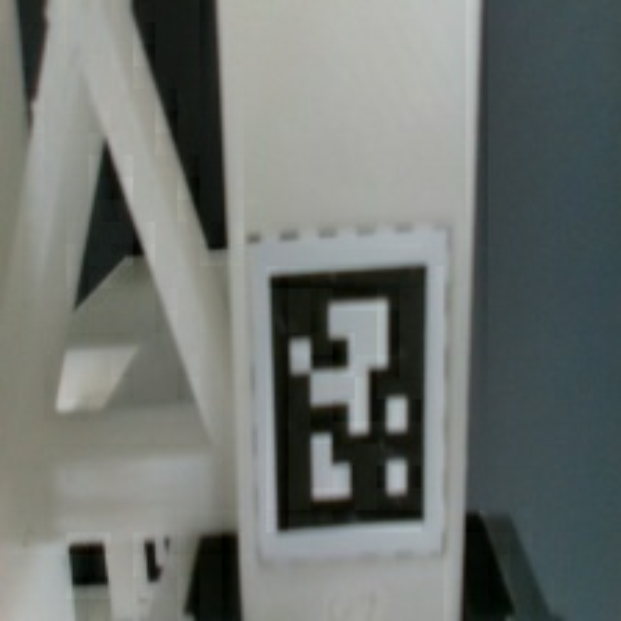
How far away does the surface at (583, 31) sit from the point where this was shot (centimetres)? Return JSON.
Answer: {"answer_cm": 18.5}
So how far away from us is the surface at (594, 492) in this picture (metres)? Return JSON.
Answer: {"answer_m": 0.218}
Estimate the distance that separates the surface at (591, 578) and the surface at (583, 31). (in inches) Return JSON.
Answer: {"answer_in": 6.0}
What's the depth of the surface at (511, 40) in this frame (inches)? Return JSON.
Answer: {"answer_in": 7.3}
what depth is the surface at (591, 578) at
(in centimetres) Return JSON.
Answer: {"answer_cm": 22.5}
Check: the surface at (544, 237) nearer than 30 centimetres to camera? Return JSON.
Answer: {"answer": true}
